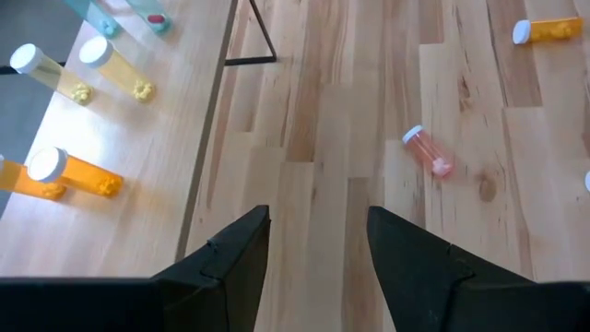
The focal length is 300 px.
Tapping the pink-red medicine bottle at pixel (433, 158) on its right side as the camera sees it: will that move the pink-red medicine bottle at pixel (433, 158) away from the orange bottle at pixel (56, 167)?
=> No.
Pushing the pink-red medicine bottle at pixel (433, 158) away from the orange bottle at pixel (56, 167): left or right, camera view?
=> Right.
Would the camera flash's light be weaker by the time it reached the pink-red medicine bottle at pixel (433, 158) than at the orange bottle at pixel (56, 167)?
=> Yes.
